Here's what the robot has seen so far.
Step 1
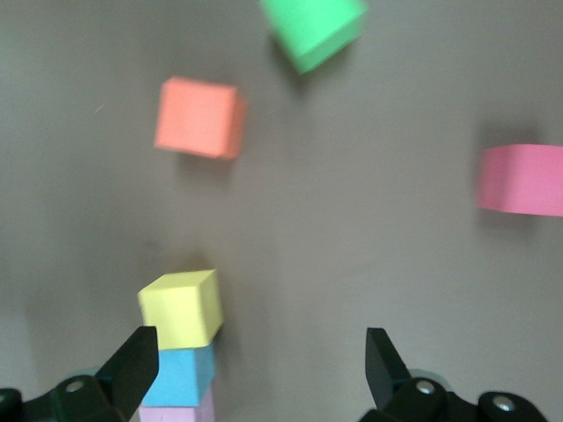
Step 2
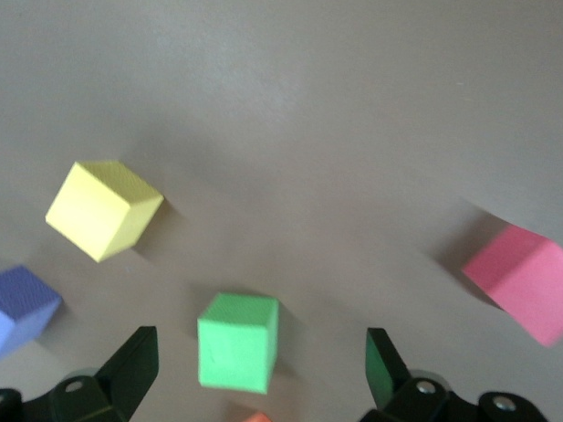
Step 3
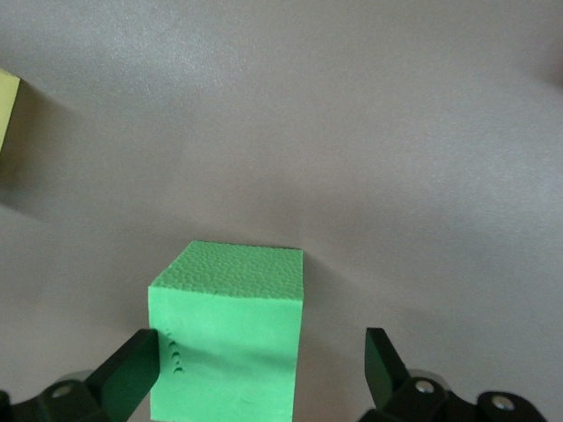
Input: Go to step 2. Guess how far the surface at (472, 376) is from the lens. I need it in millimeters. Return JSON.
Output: {"answer_mm": 335}
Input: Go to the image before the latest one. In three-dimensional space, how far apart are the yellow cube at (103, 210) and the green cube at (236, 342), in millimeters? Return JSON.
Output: {"answer_mm": 159}
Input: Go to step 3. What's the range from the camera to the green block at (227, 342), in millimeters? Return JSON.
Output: {"answer_mm": 139}
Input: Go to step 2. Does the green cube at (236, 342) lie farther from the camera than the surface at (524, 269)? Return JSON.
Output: {"answer": true}
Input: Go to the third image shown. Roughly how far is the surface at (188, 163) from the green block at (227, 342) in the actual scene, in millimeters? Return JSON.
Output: {"answer_mm": 93}
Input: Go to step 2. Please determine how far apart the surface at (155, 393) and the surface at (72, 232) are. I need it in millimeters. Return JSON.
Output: {"answer_mm": 208}
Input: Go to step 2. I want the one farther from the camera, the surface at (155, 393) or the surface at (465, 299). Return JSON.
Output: {"answer": "surface at (155, 393)"}
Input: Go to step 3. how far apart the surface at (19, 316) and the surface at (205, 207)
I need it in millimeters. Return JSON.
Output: {"answer_mm": 131}
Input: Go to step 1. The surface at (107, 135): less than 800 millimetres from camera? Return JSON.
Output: {"answer": true}
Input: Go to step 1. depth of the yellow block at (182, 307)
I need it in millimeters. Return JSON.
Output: {"answer_mm": 343}
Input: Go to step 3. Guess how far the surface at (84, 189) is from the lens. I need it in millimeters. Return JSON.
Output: {"answer_mm": 189}
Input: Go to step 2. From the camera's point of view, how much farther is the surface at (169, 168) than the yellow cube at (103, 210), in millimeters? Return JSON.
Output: {"answer_mm": 48}
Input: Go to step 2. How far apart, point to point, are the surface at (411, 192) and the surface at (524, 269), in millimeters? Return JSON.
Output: {"answer_mm": 105}
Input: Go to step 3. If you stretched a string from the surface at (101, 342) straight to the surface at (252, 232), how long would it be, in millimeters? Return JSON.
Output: {"answer_mm": 114}
